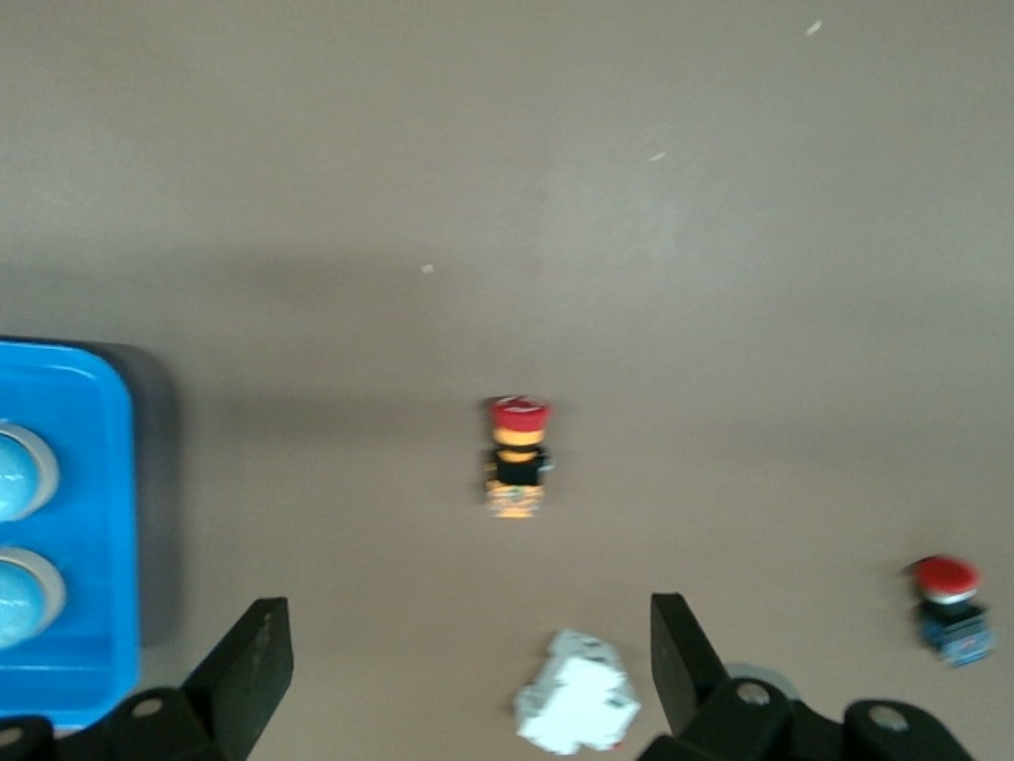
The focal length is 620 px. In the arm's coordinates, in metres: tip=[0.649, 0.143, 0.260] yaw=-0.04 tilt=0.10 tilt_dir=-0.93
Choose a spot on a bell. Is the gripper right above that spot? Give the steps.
Bell: pixel (19, 471)
Where the gripper would land: (466, 396)
Offset right in the image ≈ -0.279 m
Offset up in the image ≈ -0.034 m
Image right, in the arm's axes = (cos(yaw), sin(yaw)) = (cos(-0.04), sin(-0.04)) = (0.999, -0.040)
Image up, in the arm's axes = (-sin(yaw), cos(yaw)) = (0.040, 0.999)
Move = offset right × image right + offset up × image up = -0.279 × (0.999, -0.040) + (-0.034) × (0.040, 0.999) = (-0.280, -0.023) m
New position = tip + move = (0.649, 0.143) + (-0.280, -0.023) = (0.369, 0.120) m
Distance to move = √((-0.280)² + (-0.023)²) = 0.281 m
Lined up (within 0.02 m)? 0.281 ≥ 0.02, so no
